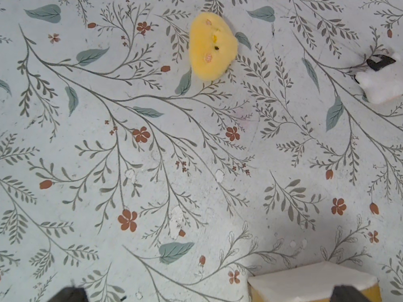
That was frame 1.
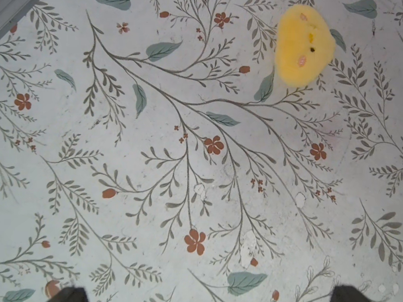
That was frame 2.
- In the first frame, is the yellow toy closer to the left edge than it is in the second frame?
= yes
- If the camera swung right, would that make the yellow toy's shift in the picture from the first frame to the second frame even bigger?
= no
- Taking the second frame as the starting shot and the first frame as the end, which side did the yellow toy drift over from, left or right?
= right
